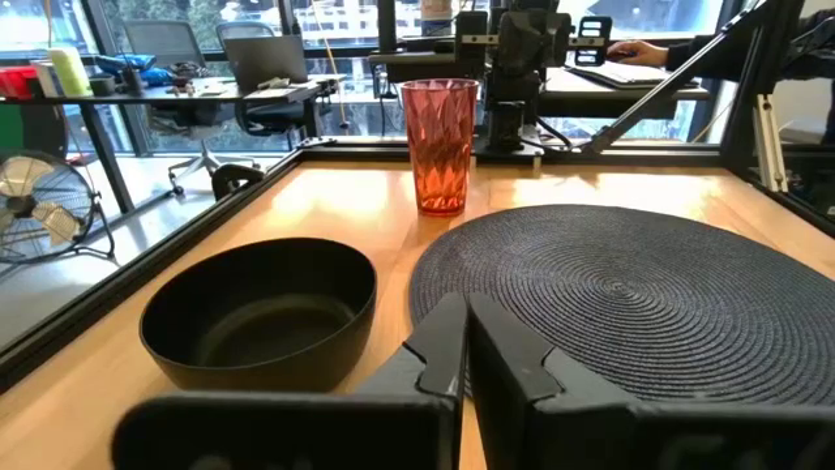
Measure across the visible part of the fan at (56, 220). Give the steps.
Physical size ≈ 46.3 cm
Edge pixels: (56, 158), (56, 256)
Size in pixels = 256 − 158 = 98 px
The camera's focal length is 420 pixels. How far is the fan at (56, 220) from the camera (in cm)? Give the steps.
Depth = focal length × physical size / size in pixels = 420 × 46.3 / 98 = 198.4 cm
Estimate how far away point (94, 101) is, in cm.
182.7
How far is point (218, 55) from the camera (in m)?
3.20
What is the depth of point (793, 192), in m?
0.60
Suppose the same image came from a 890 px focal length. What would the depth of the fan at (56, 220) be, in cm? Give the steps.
Depth = focal length × physical size / size in pixels = 890 × 46.3 / 98 = 420.5 cm
